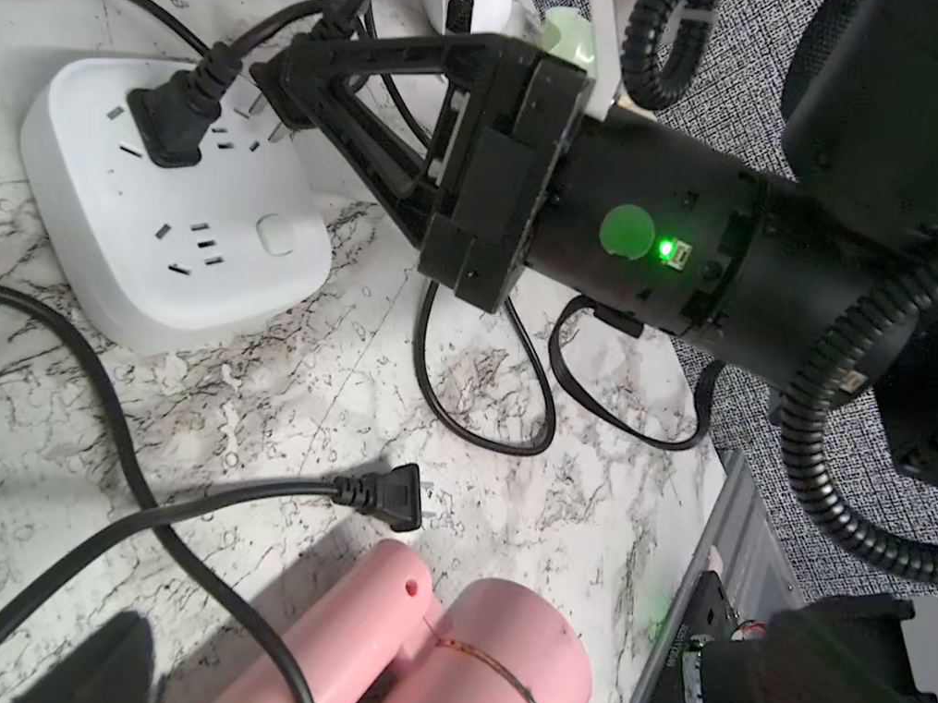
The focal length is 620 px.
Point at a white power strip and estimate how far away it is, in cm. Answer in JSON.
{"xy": [188, 249], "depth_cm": 21.5}
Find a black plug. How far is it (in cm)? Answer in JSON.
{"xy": [380, 492], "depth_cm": 26.3}
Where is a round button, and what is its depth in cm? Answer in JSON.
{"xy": [626, 230], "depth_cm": 16.8}
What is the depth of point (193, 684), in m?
0.198
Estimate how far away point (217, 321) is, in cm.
21.7
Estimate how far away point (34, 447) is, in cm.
18.7
